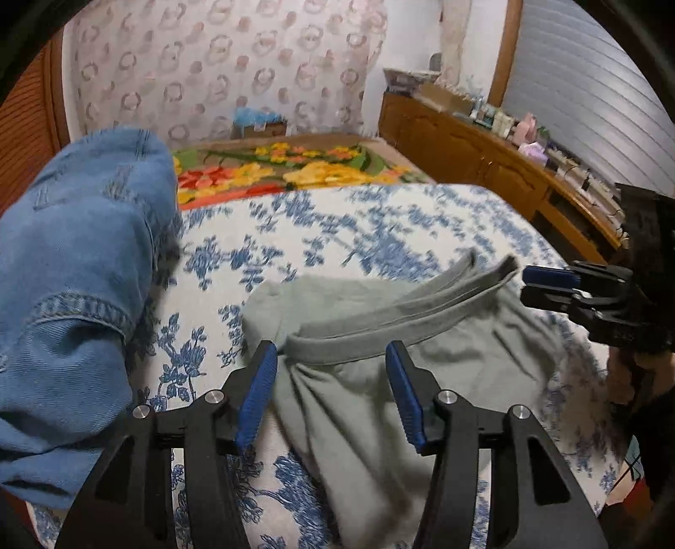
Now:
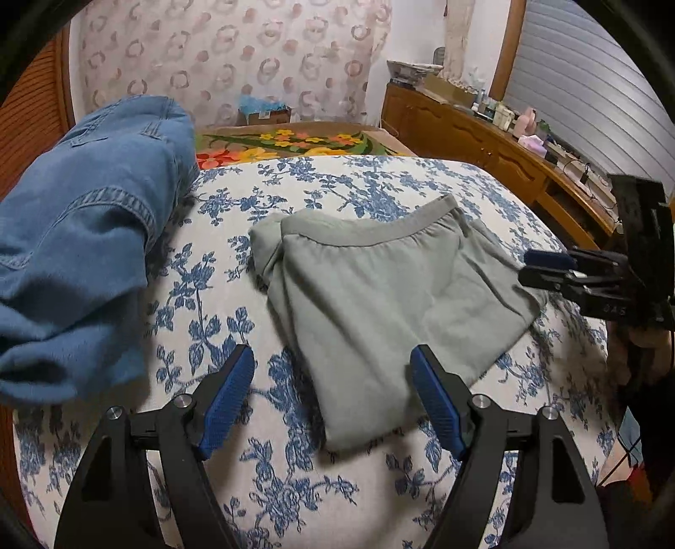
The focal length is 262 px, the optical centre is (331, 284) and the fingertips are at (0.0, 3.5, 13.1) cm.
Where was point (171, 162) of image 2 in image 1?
[143, 228]
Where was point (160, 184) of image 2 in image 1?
[130, 264]
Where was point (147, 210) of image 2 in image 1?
[117, 309]
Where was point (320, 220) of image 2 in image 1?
[324, 289]
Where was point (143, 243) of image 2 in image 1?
[119, 345]
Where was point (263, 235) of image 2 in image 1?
[257, 322]
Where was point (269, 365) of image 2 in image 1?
[276, 467]
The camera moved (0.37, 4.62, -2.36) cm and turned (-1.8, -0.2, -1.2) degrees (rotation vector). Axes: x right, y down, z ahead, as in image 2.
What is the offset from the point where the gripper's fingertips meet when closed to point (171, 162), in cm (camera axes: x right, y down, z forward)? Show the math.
Same point in image 1: (143, 228)
Lens distortion: too large to triangulate
Estimated depth ≈ 14.0 cm
Right of the camera ≈ -10.9 cm
Down from the camera ≈ -8.3 cm
Offset = (right, down, depth) − fingertips = (-10.9, -8.3, 14.0) − (0.0, 3.5, 13.1) = (-10.9, -11.8, 0.9) cm
Between the fingers? no
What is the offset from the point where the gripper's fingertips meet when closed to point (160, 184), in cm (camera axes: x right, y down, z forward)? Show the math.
Same point in image 1: (130, 264)
Lens distortion: too large to triangulate
Estimated depth ≈ 12.6 cm
Right of the camera ≈ -10.4 cm
Down from the camera ≈ -6.1 cm
Offset = (right, down, depth) − fingertips = (-10.4, -6.1, 12.6) − (0.0, 3.5, 13.1) = (-10.4, -9.6, -0.5) cm
Between the fingers? no
